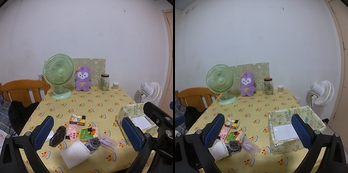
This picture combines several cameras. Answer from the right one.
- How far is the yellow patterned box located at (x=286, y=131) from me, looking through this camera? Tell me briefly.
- The distance between the lens and the yellow patterned box located at (x=286, y=131) is 30.1 centimeters.
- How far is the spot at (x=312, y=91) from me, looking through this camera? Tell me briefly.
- The distance between the lens and the spot at (x=312, y=91) is 68.8 centimeters.
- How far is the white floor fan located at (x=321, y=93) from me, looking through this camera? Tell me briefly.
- The distance between the lens and the white floor fan located at (x=321, y=93) is 64.5 centimeters.
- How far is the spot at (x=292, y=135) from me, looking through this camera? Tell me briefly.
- The distance between the lens and the spot at (x=292, y=135) is 27.8 centimeters.
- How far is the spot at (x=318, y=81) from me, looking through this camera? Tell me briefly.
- The distance between the lens and the spot at (x=318, y=81) is 81.7 centimeters.
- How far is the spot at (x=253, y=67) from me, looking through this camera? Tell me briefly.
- The distance between the lens and the spot at (x=253, y=67) is 77.6 centimeters.
